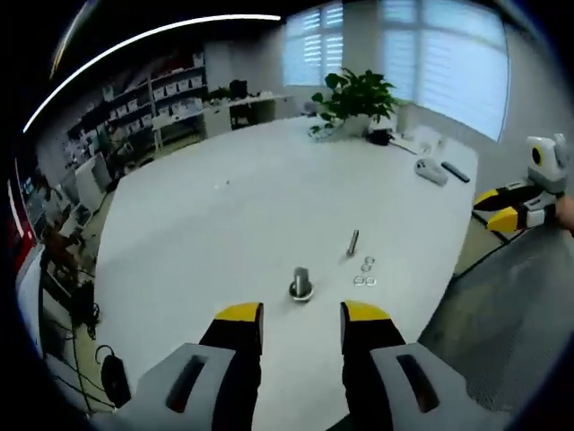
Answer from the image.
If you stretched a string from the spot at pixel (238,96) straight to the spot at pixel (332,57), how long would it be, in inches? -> 75 inches
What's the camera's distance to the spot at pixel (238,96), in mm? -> 3009 millimetres
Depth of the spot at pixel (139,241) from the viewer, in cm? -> 36 centimetres
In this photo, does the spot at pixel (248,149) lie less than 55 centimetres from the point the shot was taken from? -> no
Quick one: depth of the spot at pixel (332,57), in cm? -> 230 centimetres
